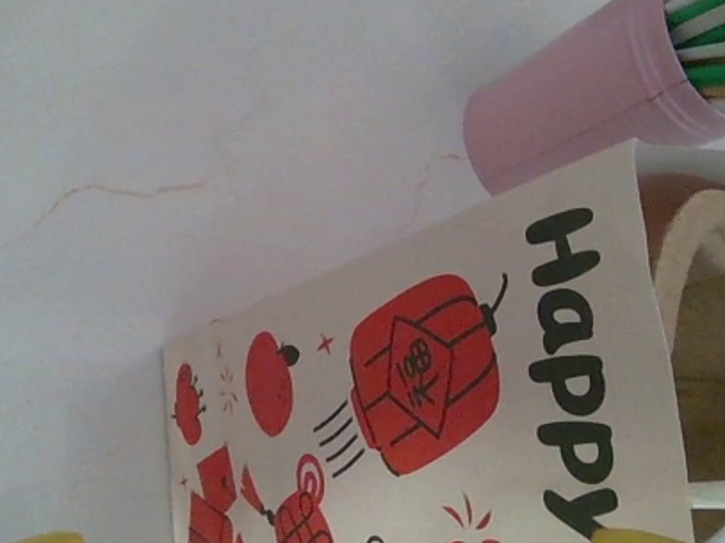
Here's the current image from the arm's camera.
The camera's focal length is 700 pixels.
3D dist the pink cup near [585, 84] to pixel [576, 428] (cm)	33.1
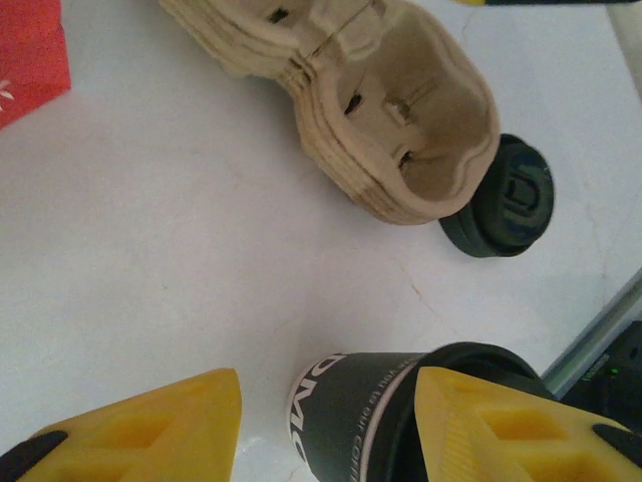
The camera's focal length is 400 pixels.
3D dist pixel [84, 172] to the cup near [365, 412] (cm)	16.7
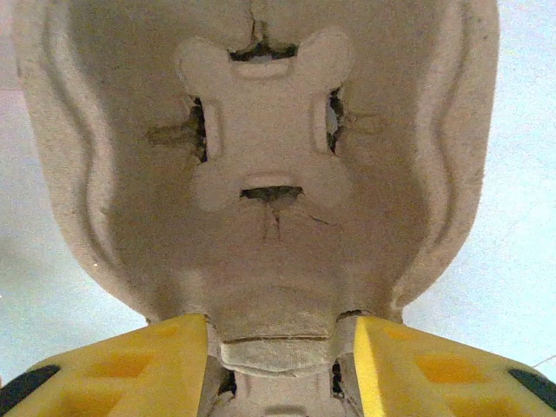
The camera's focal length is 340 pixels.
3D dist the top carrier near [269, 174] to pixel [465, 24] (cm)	7.1
